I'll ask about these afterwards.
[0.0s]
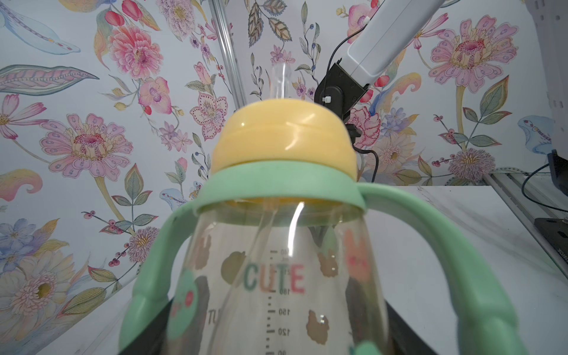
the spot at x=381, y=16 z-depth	0.237 m
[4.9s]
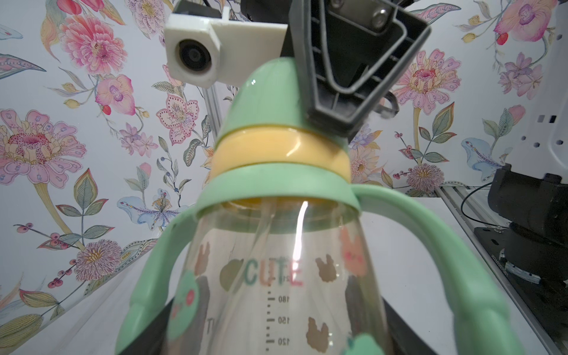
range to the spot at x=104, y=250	0.476 m
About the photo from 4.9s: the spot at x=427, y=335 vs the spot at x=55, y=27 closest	the spot at x=427, y=335
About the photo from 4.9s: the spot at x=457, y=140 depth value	0.527 m
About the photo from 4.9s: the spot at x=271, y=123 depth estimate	0.065 m
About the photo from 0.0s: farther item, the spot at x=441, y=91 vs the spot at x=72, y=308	the spot at x=441, y=91
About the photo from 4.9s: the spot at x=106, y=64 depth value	0.493 m
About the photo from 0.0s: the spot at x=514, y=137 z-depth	0.465 m
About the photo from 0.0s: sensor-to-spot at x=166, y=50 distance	0.585 m
